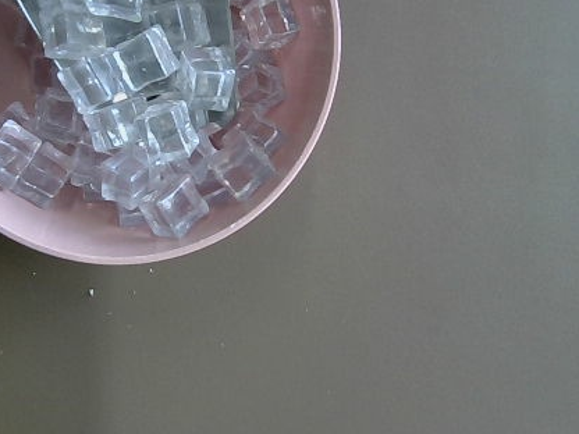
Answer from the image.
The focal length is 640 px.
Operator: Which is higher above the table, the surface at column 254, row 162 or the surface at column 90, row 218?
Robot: The one that's higher is the surface at column 254, row 162.
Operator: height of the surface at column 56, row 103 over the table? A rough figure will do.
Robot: The surface at column 56, row 103 is 6 cm above the table.
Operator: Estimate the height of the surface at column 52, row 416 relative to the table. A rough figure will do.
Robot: The surface at column 52, row 416 is 0 cm above the table.
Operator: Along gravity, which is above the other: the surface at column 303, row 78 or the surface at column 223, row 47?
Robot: Of the surface at column 303, row 78 and the surface at column 223, row 47, the surface at column 223, row 47 is higher.
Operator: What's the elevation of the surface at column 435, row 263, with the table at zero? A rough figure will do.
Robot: The surface at column 435, row 263 is 0 cm above the table.
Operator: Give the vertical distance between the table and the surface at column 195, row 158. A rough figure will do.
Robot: Relative to the table, the height of the surface at column 195, row 158 is 8 cm.
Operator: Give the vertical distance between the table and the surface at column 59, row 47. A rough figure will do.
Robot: Relative to the table, the height of the surface at column 59, row 47 is 9 cm.
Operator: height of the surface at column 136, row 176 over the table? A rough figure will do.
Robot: The surface at column 136, row 176 is 8 cm above the table.
